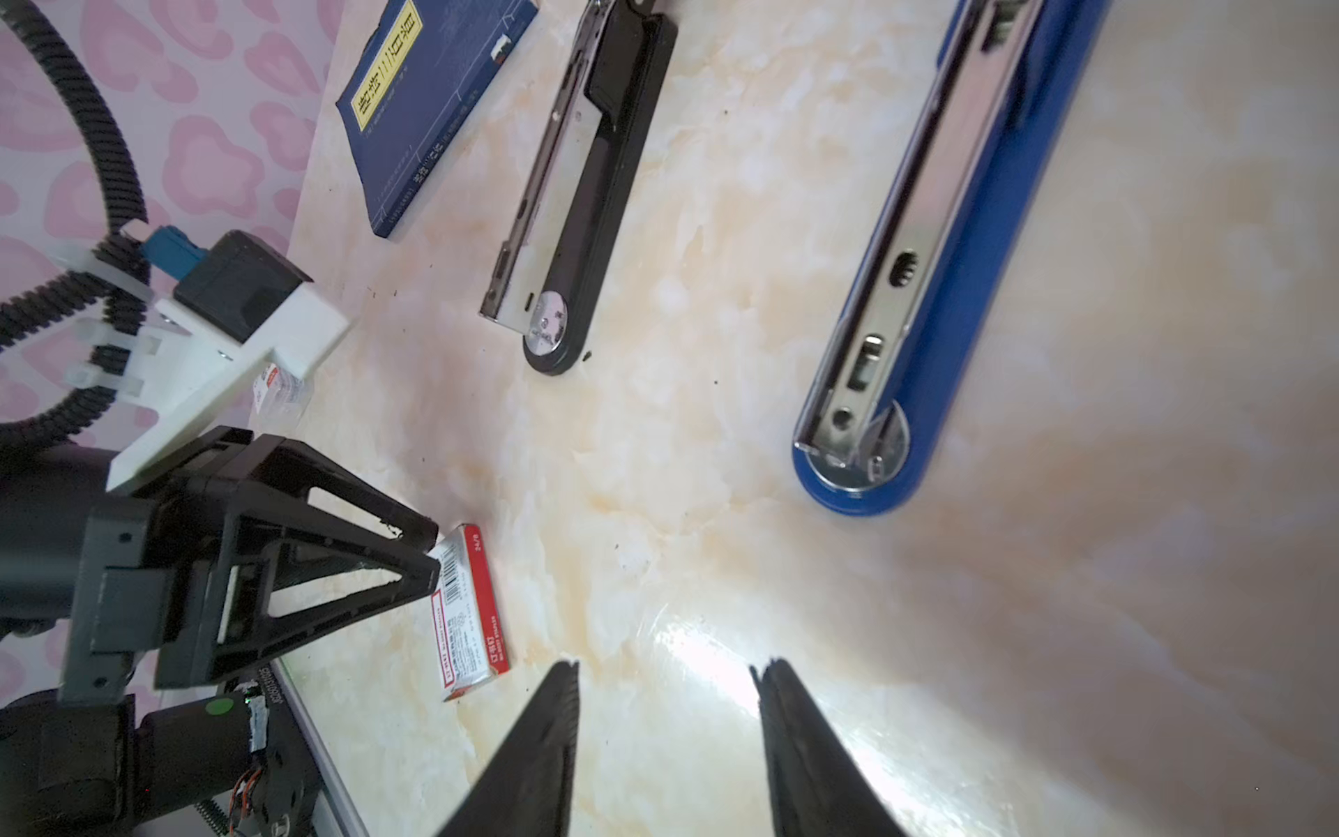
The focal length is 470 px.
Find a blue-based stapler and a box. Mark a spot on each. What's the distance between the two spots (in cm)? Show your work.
Blue-based stapler: at (1015, 47), depth ≈ 10.6 cm
Box: at (471, 646), depth ≈ 22.8 cm
Offset across the image ≈ 25.2 cm
Depth offset = 22.8 - 10.6 = 12.2 cm
Total distance = √(offset across the image² + depth offset²) = √(25.2² + 12.2²) = 28.0 cm
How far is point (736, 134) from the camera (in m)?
0.179
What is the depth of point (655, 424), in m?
0.186
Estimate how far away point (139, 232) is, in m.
0.164
